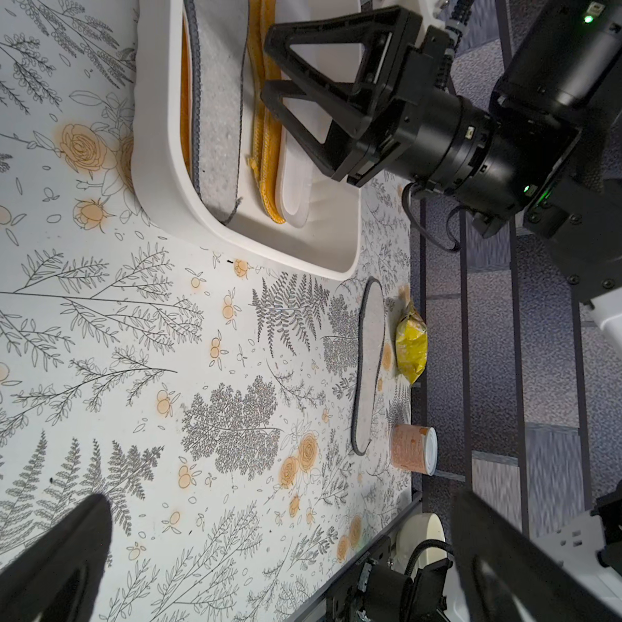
[INFO] the grey felt insole located at 217,124 depth from viewpoint (meters): 0.309
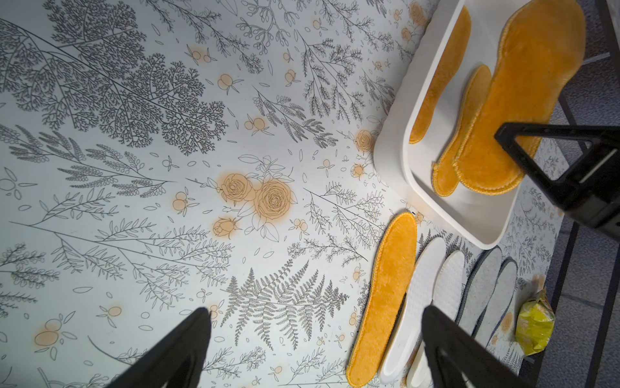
[INFO] the orange insole located at 530,94 depth from viewpoint (meters): 0.204
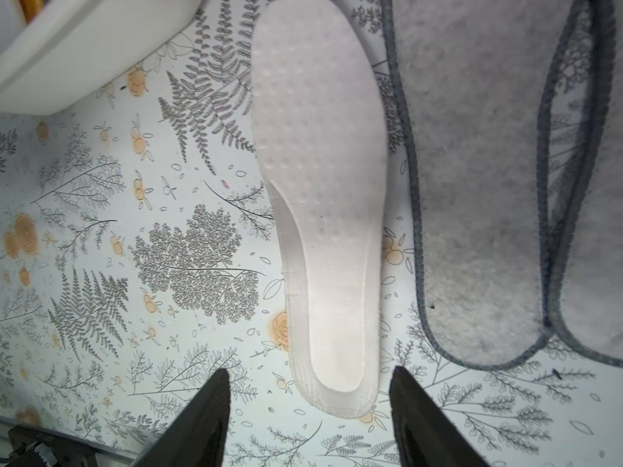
[INFO] the white foam insole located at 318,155 depth from viewpoint (meters): 0.163
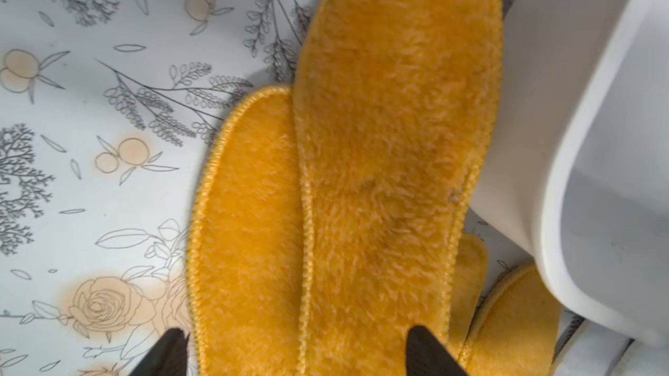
[INFO] the storage box located at 655,102 depth from viewpoint (meters): 0.211
